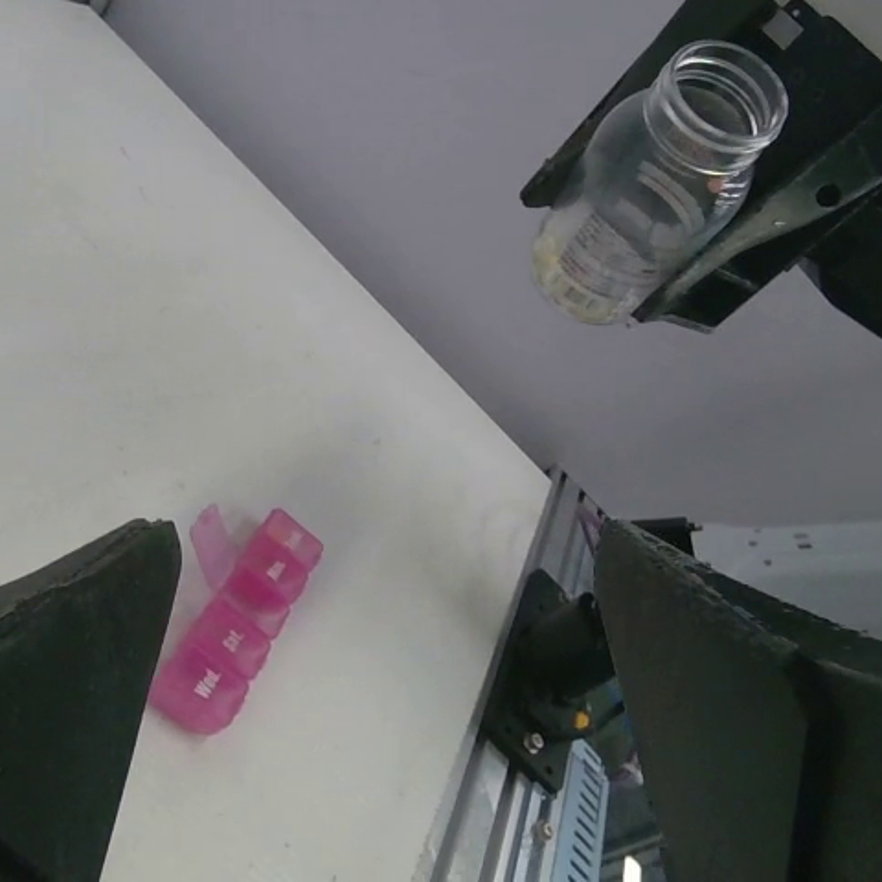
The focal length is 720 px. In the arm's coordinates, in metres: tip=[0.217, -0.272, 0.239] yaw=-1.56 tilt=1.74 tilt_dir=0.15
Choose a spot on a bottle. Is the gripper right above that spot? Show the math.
Bottle: pixel (660, 182)
Where the gripper would land: (8, 876)
Gap right in the picture ≈ 0.038 m
Gap up in the picture ≈ 0.104 m
Picture right, in the arm's axes = (cos(yaw), sin(yaw)) = (cos(-1.56), sin(-1.56)) = (0.011, -1.000)
Picture up, in the arm's axes = (-sin(yaw), cos(yaw)) = (1.000, 0.011)
Move = gap right × picture right + gap up × picture up = 0.038 × (0.011, -1.000) + 0.104 × (1.000, 0.011) = (0.104, -0.037) m
Goal = tip + move = (0.217, -0.272) + (0.104, -0.037) = (0.321, -0.309) m
Distance to move = √(0.104² + (-0.037)²) = 0.110 m
Lined up (within 0.02 m)? 0.110 ≥ 0.02, so no
